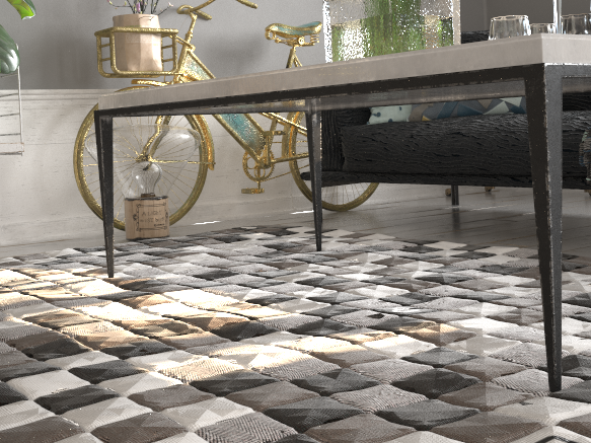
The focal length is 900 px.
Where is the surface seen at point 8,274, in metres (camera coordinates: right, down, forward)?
(-0.81, 0.15, 2.56)

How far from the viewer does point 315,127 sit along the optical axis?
8.98ft

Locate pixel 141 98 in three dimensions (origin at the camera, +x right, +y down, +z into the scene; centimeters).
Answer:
(-37, -29, 214)

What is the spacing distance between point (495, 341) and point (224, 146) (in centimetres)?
267

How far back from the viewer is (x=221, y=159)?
13.3 feet

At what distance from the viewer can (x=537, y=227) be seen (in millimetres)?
1221

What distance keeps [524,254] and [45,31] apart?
2117 millimetres

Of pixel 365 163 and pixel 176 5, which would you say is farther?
pixel 176 5

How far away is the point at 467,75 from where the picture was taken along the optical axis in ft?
4.21

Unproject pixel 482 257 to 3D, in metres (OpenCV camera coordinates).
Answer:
(0.51, 0.10, 2.49)

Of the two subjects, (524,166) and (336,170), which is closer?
(524,166)

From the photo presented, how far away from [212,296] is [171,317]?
23 centimetres

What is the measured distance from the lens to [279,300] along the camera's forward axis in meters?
1.99

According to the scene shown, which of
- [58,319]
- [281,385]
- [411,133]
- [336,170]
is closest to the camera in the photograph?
[281,385]

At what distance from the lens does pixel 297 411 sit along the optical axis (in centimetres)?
119

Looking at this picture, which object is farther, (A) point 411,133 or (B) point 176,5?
(B) point 176,5

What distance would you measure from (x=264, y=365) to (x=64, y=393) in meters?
0.30

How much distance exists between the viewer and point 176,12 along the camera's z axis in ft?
12.4

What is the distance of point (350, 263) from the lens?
2.50 meters

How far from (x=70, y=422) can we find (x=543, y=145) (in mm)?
727

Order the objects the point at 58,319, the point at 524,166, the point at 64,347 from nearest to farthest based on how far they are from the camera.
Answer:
the point at 64,347 < the point at 58,319 < the point at 524,166

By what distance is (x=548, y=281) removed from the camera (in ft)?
4.00

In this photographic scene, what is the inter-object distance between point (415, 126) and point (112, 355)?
1990 millimetres
